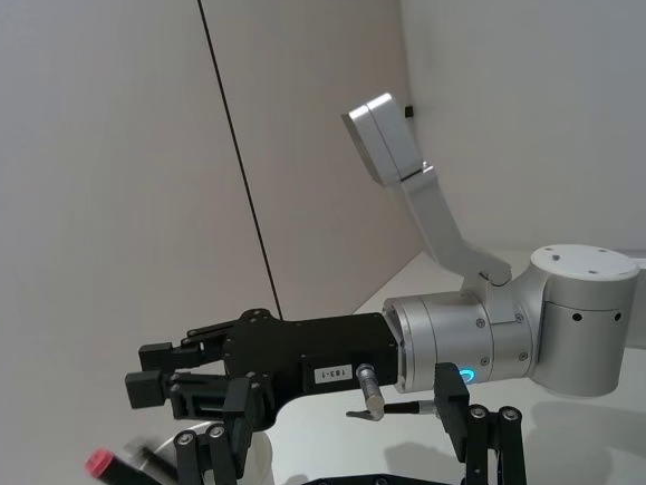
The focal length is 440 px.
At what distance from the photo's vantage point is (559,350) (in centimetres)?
25.2

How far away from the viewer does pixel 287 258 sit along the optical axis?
1.775ft

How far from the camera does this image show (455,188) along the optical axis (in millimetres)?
758

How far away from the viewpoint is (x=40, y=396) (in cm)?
33.1

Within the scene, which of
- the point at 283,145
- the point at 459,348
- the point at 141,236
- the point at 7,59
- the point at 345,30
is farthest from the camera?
the point at 345,30

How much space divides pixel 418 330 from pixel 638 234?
0.548 meters

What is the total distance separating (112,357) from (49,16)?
27.1cm

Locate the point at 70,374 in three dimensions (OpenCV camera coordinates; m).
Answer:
(-0.200, 0.104, 0.348)

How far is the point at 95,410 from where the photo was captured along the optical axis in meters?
0.364

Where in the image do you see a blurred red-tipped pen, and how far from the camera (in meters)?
[125, 474], 0.252 meters

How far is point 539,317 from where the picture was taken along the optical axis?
252mm

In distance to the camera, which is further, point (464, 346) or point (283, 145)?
point (283, 145)

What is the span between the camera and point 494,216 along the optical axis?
2.411 ft

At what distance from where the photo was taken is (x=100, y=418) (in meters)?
0.368

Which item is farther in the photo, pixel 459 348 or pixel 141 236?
pixel 141 236

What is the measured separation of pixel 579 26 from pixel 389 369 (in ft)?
1.826

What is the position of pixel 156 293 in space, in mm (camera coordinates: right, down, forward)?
(-153, 47, 405)

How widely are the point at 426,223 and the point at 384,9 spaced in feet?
1.816
